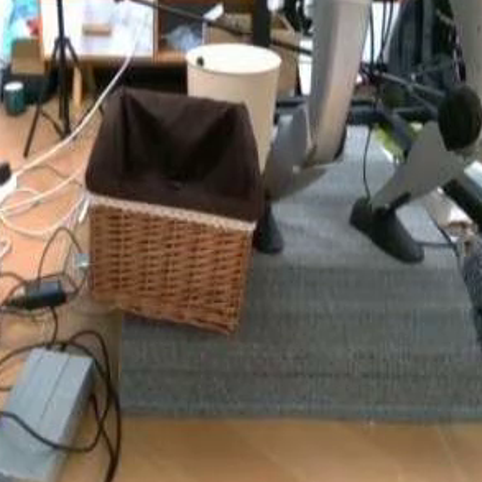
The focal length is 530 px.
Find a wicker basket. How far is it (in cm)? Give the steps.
Location: (171, 264)
Edges: (91, 250), (245, 278)
Size in the image = sqrt((245 - 91)^2 + (278 - 250)^2) = 157 px
Actual size ≈ 28.7 cm
Distance from the camera = focal length * actual size / size in the image = 530 * 28.7 / 157 = 96.9 cm
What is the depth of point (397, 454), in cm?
95.9
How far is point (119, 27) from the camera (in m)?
2.199
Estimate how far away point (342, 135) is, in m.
1.034
